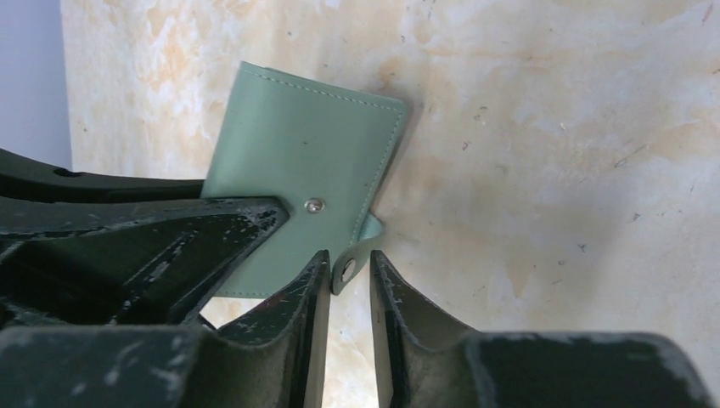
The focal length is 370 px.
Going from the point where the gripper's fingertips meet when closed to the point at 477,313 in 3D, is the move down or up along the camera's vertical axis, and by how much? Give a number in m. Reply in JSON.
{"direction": "down", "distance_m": 0.023}

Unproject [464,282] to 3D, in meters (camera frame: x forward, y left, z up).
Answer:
(0.153, -0.043, -0.032)

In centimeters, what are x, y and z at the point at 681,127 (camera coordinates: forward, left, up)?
(10.3, -9.1, 2.3)

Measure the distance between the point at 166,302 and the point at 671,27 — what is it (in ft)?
0.632

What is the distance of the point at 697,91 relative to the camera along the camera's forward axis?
10.0 centimetres

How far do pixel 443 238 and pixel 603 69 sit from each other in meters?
0.082

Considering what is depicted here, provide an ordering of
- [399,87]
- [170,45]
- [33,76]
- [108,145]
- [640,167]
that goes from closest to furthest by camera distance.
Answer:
[640,167]
[399,87]
[170,45]
[108,145]
[33,76]

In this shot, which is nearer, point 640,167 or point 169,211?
point 640,167

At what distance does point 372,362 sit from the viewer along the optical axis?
7.56 inches

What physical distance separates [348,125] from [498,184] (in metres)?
0.062

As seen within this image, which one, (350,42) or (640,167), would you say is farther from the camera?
(350,42)

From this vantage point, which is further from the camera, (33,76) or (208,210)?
(33,76)

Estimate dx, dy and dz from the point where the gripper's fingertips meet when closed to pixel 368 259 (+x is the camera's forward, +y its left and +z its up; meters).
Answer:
(0.036, -0.008, -0.006)

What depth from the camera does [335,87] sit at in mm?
137

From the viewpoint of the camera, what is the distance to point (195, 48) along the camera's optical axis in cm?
27.6

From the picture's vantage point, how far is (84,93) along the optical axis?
0.479m

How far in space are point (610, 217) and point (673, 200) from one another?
0.64 inches

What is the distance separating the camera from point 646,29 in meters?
0.106

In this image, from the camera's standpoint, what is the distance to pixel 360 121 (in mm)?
144

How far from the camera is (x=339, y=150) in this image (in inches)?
5.82

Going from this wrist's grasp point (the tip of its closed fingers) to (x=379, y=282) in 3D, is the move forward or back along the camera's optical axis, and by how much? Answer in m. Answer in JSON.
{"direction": "back", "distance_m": 0.031}

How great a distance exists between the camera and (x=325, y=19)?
18.7 cm

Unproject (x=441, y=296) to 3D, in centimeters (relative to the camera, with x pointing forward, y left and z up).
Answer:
(16.1, -3.6, -3.9)

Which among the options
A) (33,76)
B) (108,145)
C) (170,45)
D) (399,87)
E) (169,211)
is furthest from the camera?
(33,76)

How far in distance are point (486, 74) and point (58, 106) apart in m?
0.677

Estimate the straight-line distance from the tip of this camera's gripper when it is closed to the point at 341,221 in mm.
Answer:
24

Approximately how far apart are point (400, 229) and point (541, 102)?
0.257 ft
